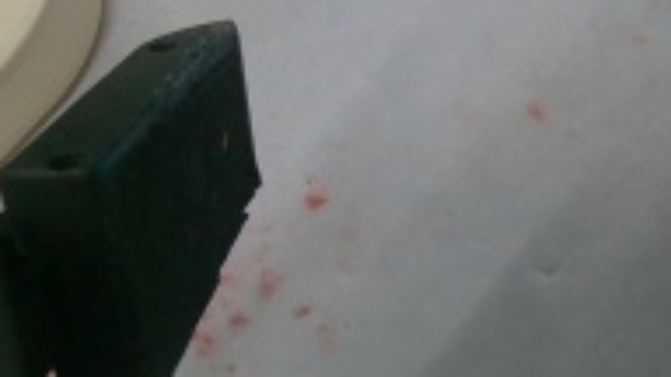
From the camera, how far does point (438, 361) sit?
12.8 cm

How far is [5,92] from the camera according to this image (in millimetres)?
174

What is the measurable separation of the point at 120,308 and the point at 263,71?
9.3 cm

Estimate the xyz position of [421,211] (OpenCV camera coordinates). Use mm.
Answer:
(16, 4, 139)

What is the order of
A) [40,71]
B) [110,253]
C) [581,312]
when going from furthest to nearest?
[40,71]
[581,312]
[110,253]

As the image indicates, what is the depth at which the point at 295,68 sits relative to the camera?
164mm

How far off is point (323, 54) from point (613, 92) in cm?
6.2

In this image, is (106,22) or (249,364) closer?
(249,364)

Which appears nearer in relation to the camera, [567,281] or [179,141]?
[179,141]

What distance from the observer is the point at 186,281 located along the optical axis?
94 mm

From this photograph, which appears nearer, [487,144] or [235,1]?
[487,144]

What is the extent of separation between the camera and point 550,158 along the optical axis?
13.1 centimetres

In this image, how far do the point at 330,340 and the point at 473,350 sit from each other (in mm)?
26

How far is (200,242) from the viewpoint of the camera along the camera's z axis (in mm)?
98

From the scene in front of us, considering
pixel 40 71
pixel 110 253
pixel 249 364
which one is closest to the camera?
pixel 110 253

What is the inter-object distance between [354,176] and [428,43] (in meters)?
0.031

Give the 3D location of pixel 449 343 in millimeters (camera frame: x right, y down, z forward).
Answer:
(19, 26, 129)

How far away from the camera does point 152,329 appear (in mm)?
86

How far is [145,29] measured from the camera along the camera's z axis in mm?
187

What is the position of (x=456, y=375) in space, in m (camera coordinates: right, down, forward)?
(0.020, 0.031, 0.126)

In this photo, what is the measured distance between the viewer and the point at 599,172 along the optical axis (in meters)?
0.127

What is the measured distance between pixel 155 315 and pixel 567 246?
69 mm
